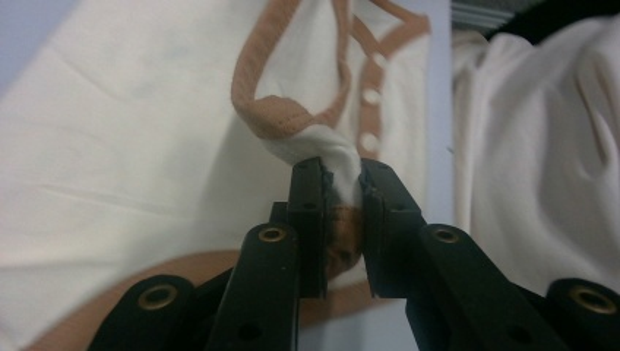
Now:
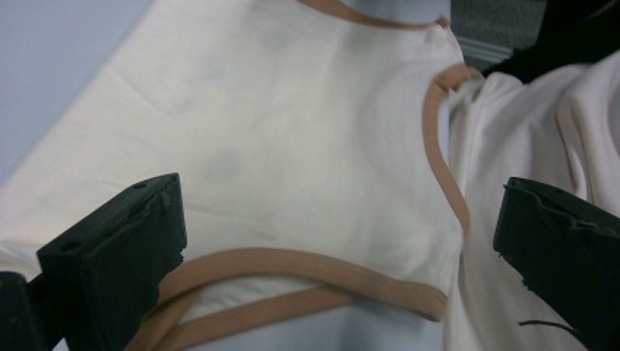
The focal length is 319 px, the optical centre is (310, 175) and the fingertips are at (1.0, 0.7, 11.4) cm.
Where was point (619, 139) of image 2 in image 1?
out of view
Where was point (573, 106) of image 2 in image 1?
[599, 64]
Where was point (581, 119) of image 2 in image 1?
[609, 78]
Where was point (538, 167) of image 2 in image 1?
[557, 138]
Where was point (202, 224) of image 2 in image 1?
[164, 228]
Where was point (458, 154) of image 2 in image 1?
[463, 129]
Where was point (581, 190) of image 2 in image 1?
[612, 163]
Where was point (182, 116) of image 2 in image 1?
[139, 102]
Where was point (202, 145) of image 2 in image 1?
[163, 135]
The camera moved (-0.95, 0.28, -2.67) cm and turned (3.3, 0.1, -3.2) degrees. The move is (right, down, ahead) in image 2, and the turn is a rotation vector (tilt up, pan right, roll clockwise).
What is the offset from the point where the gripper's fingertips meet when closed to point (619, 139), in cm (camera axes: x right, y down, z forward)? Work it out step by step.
Same point in image 1: out of view, so can't triangulate
Depth by eye ≈ 17.9 cm
Right of the camera ≈ 17.5 cm
Down from the camera ≈ -2.1 cm
From the fingertips = (right, down, depth) - fingertips = (17.5, -2.1, 17.9) - (1.0, 0.7, 11.4) = (16.5, -2.8, 6.5) cm
Between the fingers? no
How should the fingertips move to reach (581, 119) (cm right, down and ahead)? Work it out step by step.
Same point in image 1: (609, 78)
Lens distortion: small
With the camera's turn undone = (609, 78) rotated by (-3.3, -0.1, 3.2) degrees = (608, 114)
Parallax in x = 608 - 581 = 27 px
Pixels from centre = 608 - 310 = 298 px
Depth = (focal length * move right - pixels from centre * move ahead) / parallax = (319 * (-0.95) - 298 * (-2.67)) / 27 = (-303.05 - (-795.66)) / 27 = 492.61 / 27 = 18.2 cm
Right of the camera ≈ 15.7 cm
Down from the camera ≈ -3.3 cm
From the fingertips = (right, down, depth) - fingertips = (15.7, -3.3, 18.2) - (1.0, 0.7, 11.4) = (14.7, -4.0, 6.8) cm
Between the fingers? no
